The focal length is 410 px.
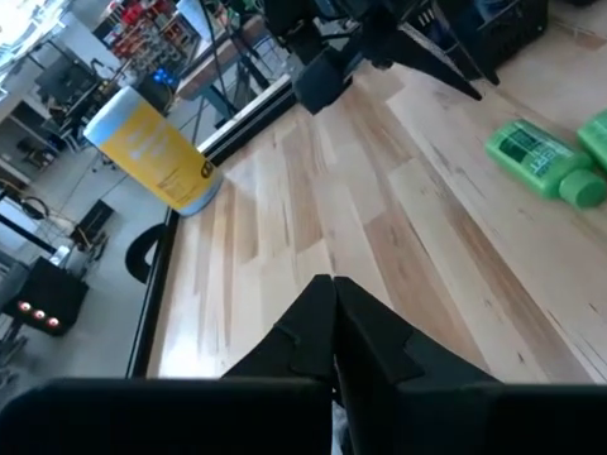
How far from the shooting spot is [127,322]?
2.749 metres

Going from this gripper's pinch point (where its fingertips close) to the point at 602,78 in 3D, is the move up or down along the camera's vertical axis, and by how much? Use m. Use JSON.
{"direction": "up", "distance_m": 0.140}

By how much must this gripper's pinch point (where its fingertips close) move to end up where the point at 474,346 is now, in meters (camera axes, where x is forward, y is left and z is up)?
(0.154, -0.102, -0.057)

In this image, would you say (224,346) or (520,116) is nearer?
(520,116)

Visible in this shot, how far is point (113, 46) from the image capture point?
5.199 meters

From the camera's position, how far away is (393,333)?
7.3 cm

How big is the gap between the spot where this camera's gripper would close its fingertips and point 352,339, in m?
0.030

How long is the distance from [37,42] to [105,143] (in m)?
5.494

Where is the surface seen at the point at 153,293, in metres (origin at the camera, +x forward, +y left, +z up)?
(0.592, 0.219, -0.097)

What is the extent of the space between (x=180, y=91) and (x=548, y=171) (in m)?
1.668

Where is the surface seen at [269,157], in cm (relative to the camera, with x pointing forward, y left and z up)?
(66.5, 5.5, 11.3)

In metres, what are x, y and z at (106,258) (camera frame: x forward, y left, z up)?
(3.879, 1.888, -0.298)

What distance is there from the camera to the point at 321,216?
1.528ft

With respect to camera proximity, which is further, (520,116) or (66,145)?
(66,145)

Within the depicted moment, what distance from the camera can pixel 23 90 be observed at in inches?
191.73

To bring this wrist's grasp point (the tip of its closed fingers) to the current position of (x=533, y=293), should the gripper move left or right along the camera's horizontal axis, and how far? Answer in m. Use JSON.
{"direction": "right", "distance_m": 0.138}

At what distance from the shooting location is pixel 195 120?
4.626 metres

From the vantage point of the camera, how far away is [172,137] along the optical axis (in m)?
0.663

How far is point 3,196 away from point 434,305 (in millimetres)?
4805

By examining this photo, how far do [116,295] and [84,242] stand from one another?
141.9 cm

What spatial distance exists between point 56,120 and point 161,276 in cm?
560.6

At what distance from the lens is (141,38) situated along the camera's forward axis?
531.4cm

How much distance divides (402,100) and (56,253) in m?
4.440

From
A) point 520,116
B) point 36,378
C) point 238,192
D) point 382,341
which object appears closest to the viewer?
point 382,341

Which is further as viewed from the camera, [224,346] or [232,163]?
[232,163]

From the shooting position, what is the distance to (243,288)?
1.566 feet

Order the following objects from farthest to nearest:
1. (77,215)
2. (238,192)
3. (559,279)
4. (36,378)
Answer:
(77,215) > (36,378) > (238,192) > (559,279)
